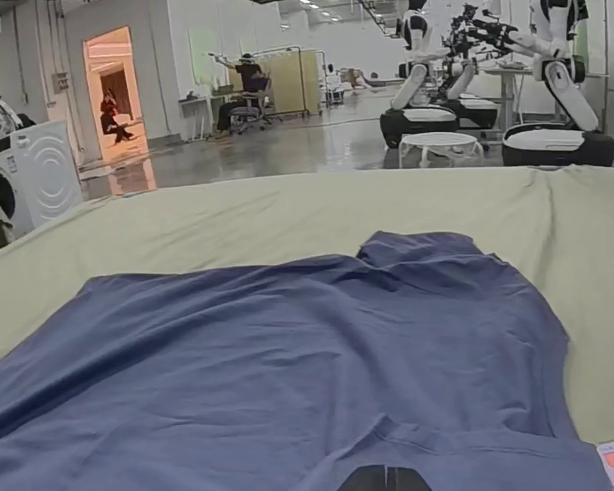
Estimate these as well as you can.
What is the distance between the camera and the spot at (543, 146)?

220.7 centimetres

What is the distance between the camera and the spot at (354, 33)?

736.0 centimetres

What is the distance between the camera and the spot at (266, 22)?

761.4 centimetres

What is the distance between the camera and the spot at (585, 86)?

373.9 centimetres

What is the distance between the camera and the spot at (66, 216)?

126.6 centimetres

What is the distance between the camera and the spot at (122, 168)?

633.3 centimetres

